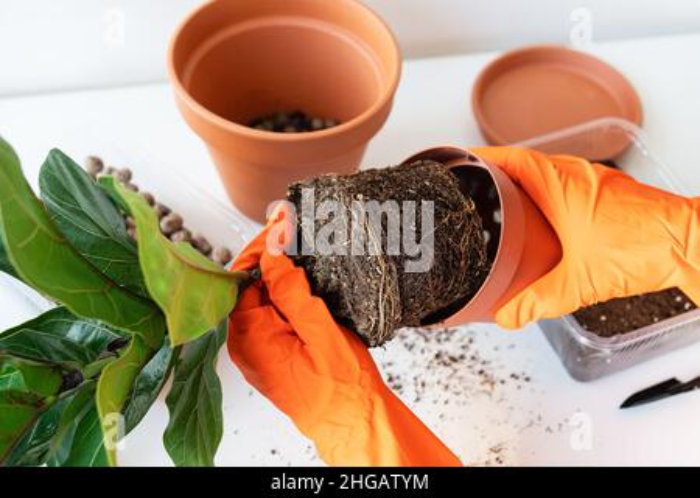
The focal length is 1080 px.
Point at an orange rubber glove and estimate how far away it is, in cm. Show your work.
Position in the image: (322, 371)
Endpoints: (235, 262), (403, 464)
Size in pixels = √((403 - 235)² + (464 - 262)²) = 263 px
Real size ≈ 16.8 cm
Depth = focal length × real size / size in pixels = 1080 × 16.8 / 263 = 69.0 cm
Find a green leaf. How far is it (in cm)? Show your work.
Position in the image: (178, 274)
Endpoints: (108, 176), (215, 326)
Size in pixels = √((215 - 108)² + (326 - 176)²) = 184 px
Real size ≈ 10.3 cm
Depth = focal length × real size / size in pixels = 1080 × 10.3 / 184 = 60.5 cm
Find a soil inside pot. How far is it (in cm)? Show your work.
Position in the image: (385, 268)
Endpoints: (297, 243), (486, 249)
Size in pixels = √((486 - 297)² + (249 - 243)²) = 189 px
Real size ≈ 11.8 cm
Depth = focal length × real size / size in pixels = 1080 × 11.8 / 189 = 67.4 cm
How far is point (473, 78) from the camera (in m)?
1.036
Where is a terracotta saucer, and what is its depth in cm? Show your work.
Position in the image: (551, 97)
Endpoints: (472, 94), (640, 101)
Size in pixels = √((640 - 472)² + (101 - 94)²) = 168 px
Real size ≈ 15.8 cm
Depth = focal length × real size / size in pixels = 1080 × 15.8 / 168 = 101.6 cm
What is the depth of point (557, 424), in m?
0.850
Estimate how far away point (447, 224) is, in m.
0.683
